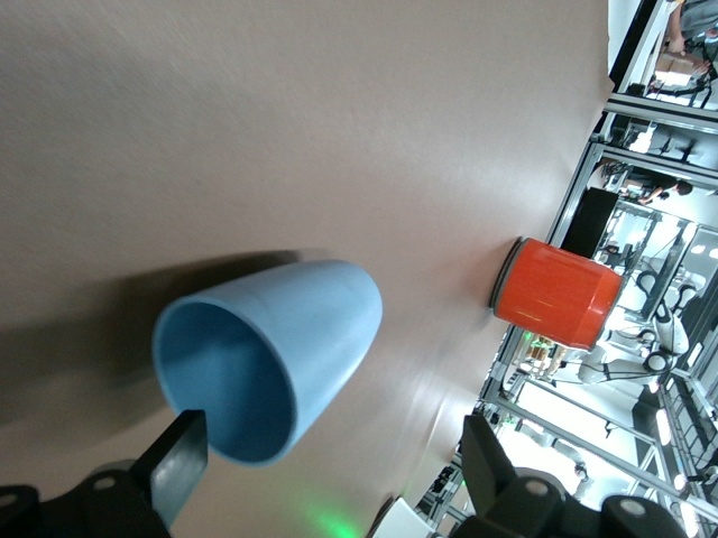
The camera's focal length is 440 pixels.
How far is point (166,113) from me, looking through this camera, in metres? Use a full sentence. The camera sees point (166,113) at a depth of 0.151 metres.
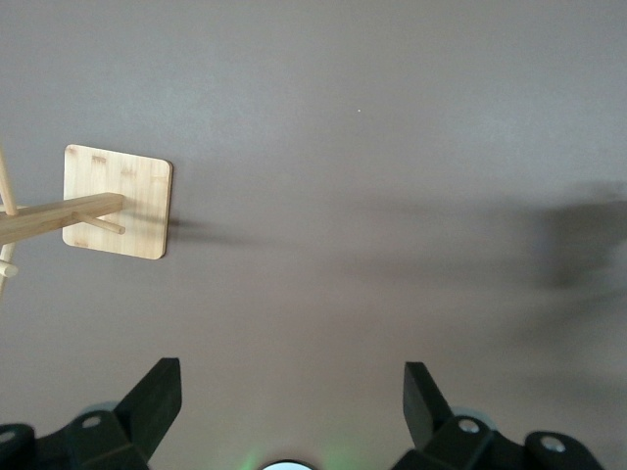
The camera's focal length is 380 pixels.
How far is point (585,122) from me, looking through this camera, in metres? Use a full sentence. The camera sees point (585,122) at a depth of 0.577 metres.
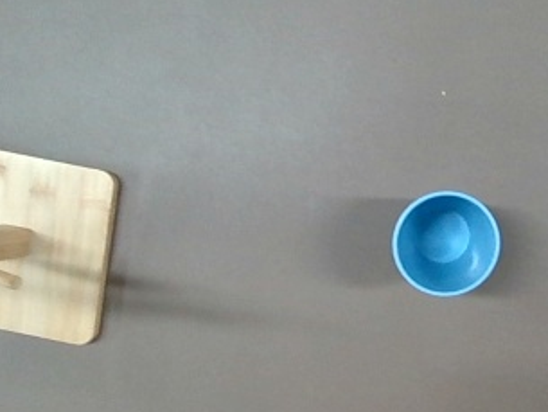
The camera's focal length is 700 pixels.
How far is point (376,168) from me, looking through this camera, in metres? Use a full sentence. The camera sees point (376,168) at a depth of 0.617 metres.
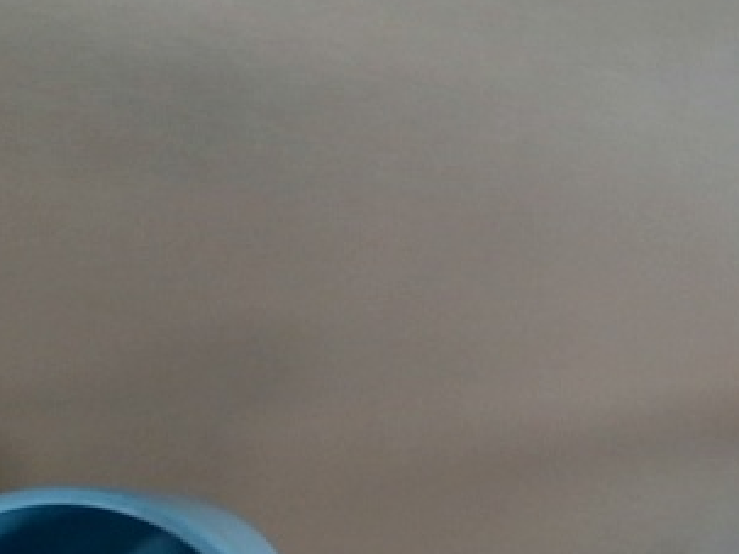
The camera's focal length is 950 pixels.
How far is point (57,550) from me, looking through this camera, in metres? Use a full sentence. The camera sees point (57,550) at a depth of 0.226 metres.
